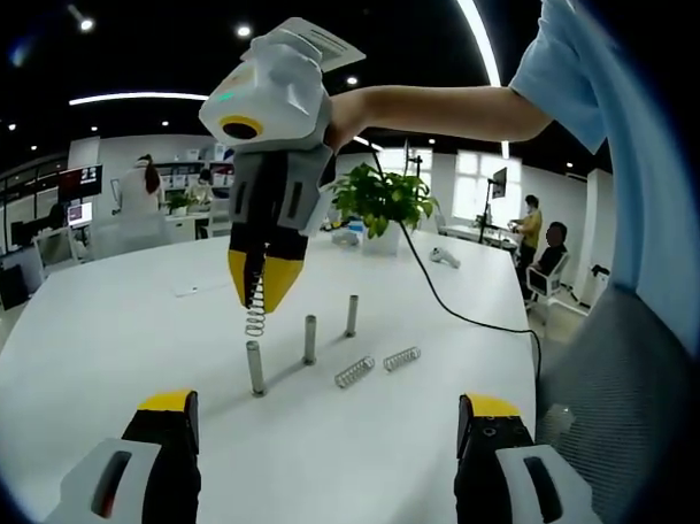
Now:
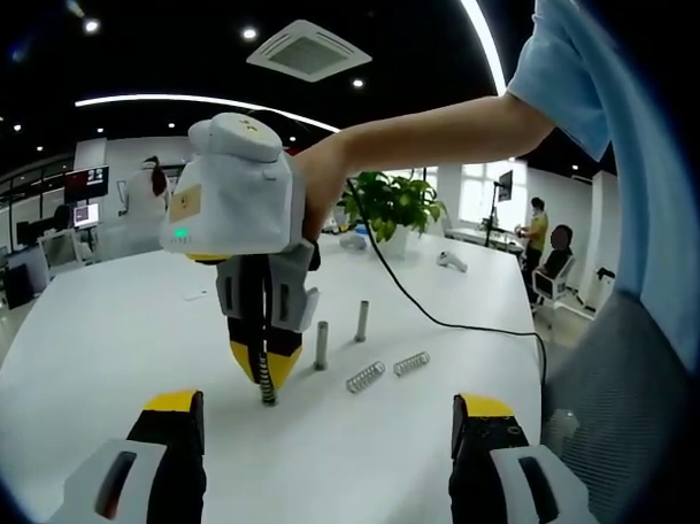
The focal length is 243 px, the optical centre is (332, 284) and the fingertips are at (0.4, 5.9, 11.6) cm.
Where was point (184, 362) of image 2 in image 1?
[177, 359]
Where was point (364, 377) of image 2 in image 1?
[354, 372]
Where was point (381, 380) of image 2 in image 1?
[371, 375]
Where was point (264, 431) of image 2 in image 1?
[255, 425]
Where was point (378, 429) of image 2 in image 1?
[367, 424]
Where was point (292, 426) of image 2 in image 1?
[284, 421]
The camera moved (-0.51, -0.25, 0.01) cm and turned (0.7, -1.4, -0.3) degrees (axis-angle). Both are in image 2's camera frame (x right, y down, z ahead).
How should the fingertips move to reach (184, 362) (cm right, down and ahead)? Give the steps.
In image 1: (177, 359)
Lens distortion: too large to triangulate
Depth ≈ 24.6 cm
Right of the camera ≈ -18.1 cm
Down from the camera ≈ 9.5 cm
Offset = (right, down, depth) − fingertips = (-18.1, 9.5, 24.6) − (0.4, 5.9, 11.6) = (-18.5, 3.6, 13.0) cm
Between the fingers? no
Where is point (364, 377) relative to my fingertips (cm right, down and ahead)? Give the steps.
In image 1: (354, 372)
Lens distortion: small
Corrected for the turn = (354, 372) rotated by (-0.7, 1.4, 0.3) degrees = (360, 376)
Shift in x = 360 − 364 = -4 px, too small to triangulate
Depth ≈ 24.9 cm
Right of the camera ≈ 3.5 cm
Down from the camera ≈ 10.1 cm
Offset = (right, down, depth) − fingertips = (3.5, 10.1, 24.9) − (0.4, 5.9, 11.6) = (3.1, 4.2, 13.3) cm
Between the fingers? no
